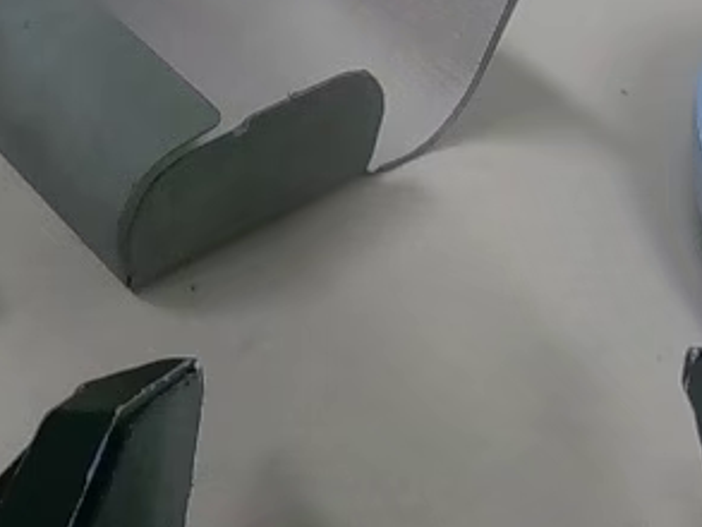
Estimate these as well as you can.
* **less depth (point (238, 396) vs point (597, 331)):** point (238, 396)
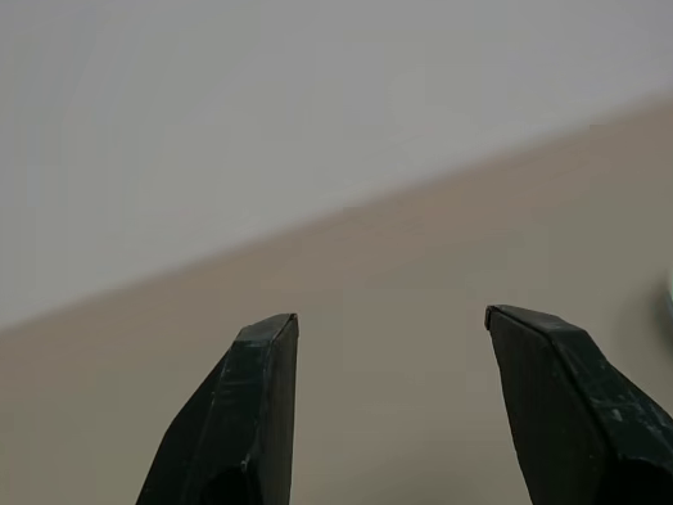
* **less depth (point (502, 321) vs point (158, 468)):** point (158, 468)
